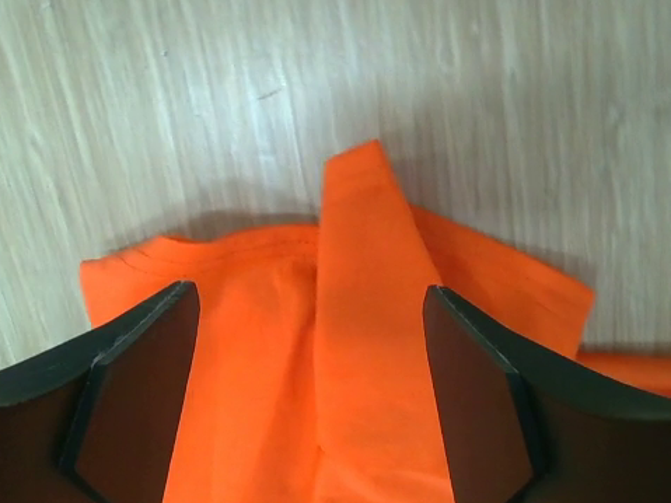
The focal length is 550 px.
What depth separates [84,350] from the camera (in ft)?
0.311

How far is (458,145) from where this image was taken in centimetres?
21.0

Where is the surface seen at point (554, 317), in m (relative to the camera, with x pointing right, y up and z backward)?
(0.085, -0.025, -0.216)

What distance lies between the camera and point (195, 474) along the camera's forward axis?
0.254 m

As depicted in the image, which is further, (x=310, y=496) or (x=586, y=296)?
(x=310, y=496)

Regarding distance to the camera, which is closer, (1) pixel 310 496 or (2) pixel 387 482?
(2) pixel 387 482

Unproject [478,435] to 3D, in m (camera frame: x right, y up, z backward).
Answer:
(0.027, -0.034, -0.104)

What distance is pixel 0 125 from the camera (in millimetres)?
238

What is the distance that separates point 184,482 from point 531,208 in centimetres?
19.8

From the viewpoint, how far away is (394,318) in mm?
208

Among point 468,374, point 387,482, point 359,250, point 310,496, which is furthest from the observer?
point 310,496

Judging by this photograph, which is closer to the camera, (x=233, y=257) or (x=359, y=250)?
(x=359, y=250)

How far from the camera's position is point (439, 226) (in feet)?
0.722

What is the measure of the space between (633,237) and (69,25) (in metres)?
0.240

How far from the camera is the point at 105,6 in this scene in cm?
21.4

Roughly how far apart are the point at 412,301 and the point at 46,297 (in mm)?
179

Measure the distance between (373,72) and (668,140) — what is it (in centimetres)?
11.0

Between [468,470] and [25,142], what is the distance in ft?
0.749

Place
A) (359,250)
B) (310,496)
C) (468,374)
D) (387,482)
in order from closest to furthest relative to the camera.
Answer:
(468,374) → (359,250) → (387,482) → (310,496)

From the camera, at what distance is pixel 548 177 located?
209 mm

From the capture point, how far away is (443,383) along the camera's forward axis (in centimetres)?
13.2

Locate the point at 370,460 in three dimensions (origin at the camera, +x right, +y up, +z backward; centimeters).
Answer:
(1.4, -8.2, -22.0)

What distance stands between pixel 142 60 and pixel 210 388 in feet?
0.466
